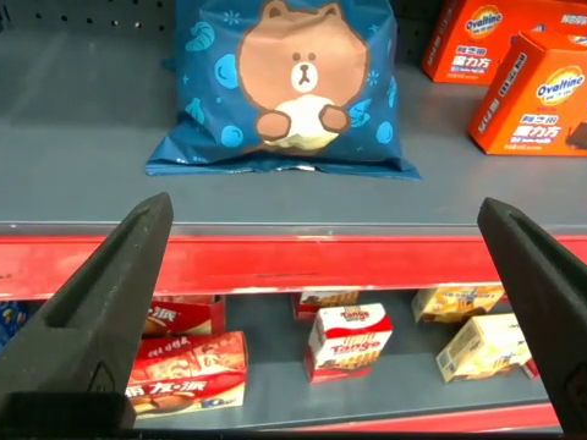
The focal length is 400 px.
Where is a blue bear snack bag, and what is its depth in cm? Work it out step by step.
Pixel: (286, 84)
Opposite edges: (177, 87), (396, 89)
Apparent size = √((396 - 177)² + (89 - 87)²) = 219 px
Actual size ≈ 16.8 cm
Depth = focal length · actual size / apparent size = 400 · 16.8 / 219 = 30.7 cm
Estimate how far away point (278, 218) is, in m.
0.28
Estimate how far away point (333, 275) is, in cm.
29.4
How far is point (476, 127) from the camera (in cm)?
40.1
